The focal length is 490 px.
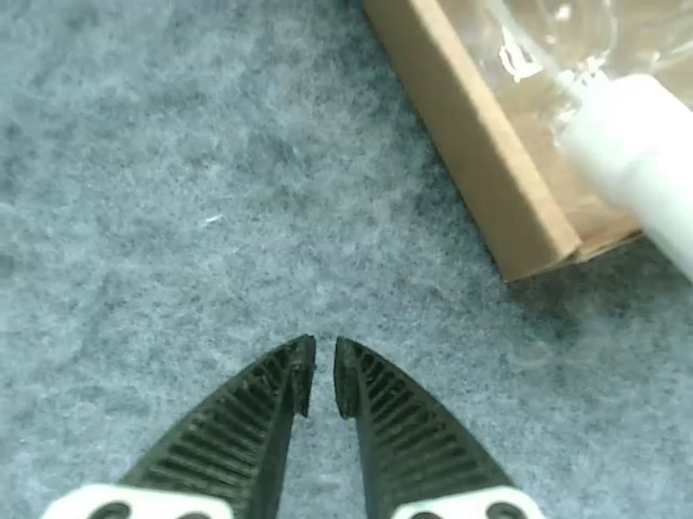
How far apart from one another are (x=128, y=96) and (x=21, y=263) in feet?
0.192

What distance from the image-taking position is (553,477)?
13.3cm

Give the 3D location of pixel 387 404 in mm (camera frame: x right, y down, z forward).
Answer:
(6, 30, 101)

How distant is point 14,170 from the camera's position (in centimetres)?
14.7

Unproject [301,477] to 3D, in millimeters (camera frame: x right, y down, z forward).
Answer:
(-16, 59, 134)

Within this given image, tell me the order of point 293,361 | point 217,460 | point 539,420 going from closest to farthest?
1. point 217,460
2. point 293,361
3. point 539,420

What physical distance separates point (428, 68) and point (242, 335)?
0.087 metres

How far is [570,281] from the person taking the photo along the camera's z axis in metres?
0.140

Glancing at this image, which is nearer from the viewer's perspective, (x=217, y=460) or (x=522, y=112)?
(x=217, y=460)

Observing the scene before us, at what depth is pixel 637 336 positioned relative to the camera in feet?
0.451

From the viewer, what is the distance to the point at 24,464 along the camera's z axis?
13.5 cm

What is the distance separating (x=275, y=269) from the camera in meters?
0.142

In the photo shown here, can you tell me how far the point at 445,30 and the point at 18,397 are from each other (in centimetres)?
14.8

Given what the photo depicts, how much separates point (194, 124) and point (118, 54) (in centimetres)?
3.4

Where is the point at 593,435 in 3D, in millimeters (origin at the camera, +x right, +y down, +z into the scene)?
(64, 48, 134)

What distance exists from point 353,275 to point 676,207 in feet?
0.261

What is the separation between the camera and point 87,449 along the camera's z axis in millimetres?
135

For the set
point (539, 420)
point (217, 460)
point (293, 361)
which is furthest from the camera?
point (539, 420)

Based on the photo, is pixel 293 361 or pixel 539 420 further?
pixel 539 420

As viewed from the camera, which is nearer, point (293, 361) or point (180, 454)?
point (180, 454)

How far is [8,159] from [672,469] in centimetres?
21.1

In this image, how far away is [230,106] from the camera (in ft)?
0.488

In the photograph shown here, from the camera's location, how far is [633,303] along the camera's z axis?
139mm
